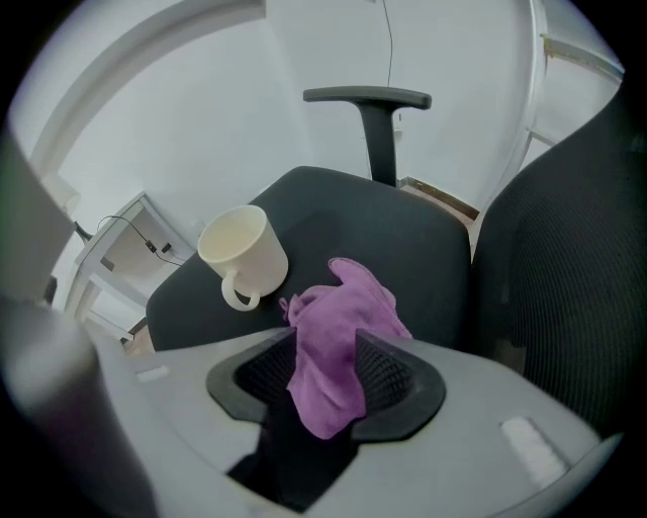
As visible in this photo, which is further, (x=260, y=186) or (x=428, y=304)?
(x=260, y=186)

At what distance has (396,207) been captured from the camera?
0.792 ft

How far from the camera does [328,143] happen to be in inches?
31.26

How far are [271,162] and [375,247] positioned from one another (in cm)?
84.3

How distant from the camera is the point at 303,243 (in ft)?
0.769

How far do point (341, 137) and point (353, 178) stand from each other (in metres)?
0.739

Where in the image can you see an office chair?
(414, 237)

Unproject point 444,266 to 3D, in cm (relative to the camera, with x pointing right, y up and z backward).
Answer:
(16.0, -1.6, -17.4)

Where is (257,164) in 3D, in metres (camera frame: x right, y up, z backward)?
(-0.377, 0.502, -0.734)

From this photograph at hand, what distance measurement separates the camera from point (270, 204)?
1.021ft

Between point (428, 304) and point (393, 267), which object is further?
point (393, 267)

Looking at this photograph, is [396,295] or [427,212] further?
[427,212]

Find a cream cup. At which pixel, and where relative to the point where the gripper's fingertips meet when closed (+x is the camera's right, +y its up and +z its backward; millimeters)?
(244, 253), offset (-71, 54, -31)

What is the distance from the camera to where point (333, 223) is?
246 millimetres

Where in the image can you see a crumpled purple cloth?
(338, 339)

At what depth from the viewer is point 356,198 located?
269 mm

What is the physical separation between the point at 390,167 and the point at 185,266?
48.2 centimetres

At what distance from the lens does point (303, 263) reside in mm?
215

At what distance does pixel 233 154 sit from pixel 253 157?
0.109 meters

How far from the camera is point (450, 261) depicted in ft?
0.578
